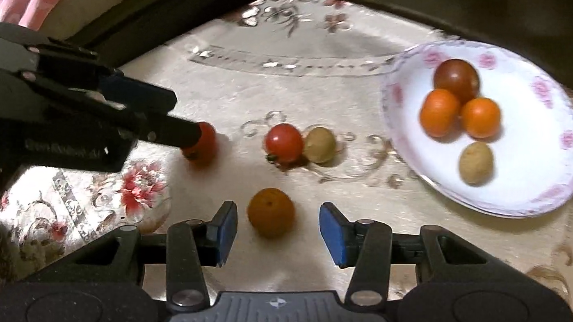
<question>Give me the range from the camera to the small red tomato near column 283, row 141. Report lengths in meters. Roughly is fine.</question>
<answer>~0.22 metres</answer>
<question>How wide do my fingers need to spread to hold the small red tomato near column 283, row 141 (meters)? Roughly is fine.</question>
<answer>~0.03 metres</answer>
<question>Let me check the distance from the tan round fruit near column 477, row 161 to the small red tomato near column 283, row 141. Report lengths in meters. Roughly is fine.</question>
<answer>~0.14 metres</answer>
